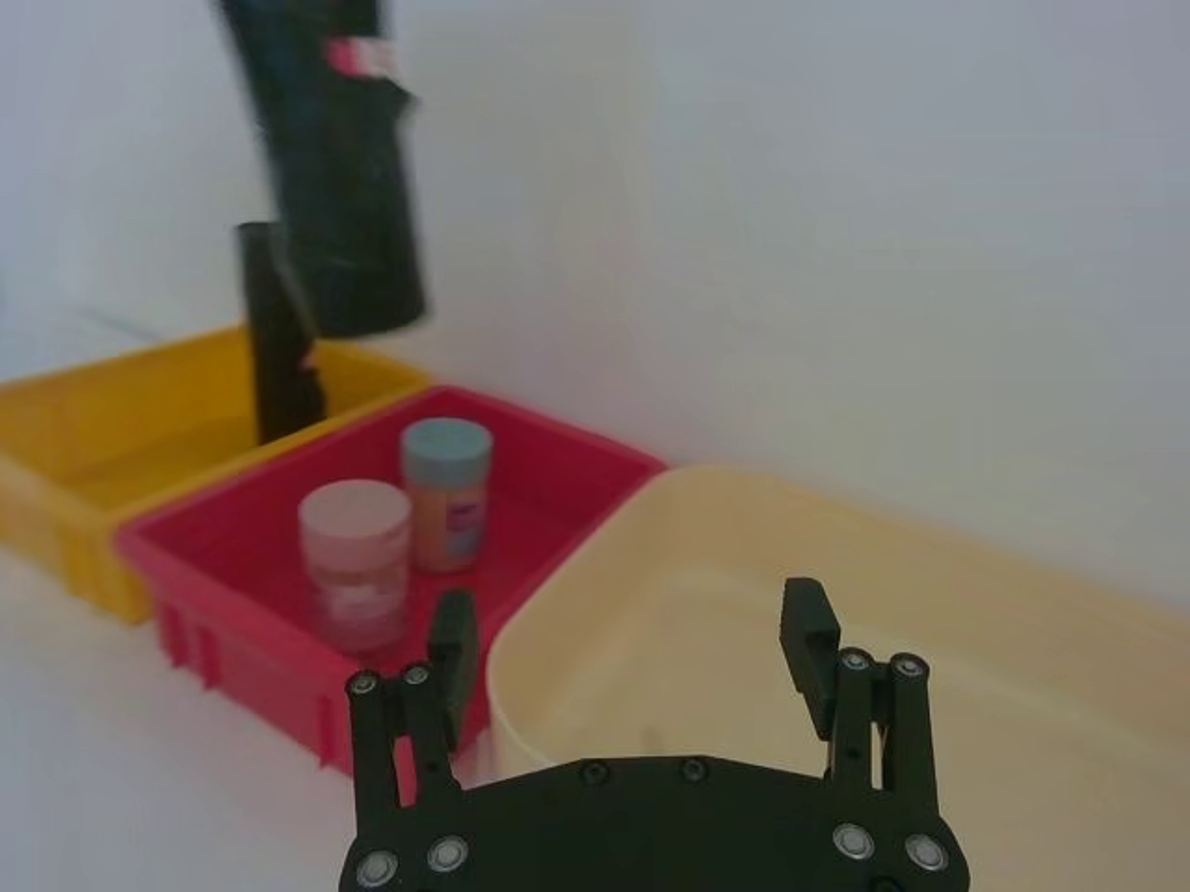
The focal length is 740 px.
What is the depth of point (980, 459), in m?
0.40
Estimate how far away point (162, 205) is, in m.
0.62
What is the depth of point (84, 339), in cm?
66.4
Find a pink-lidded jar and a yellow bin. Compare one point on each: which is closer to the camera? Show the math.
Pink-lidded jar: at (354, 521), depth: about 33.6 cm
Yellow bin: at (114, 437), depth: about 48.9 cm
Depths: 33.6 < 48.9
Closer to the camera: pink-lidded jar
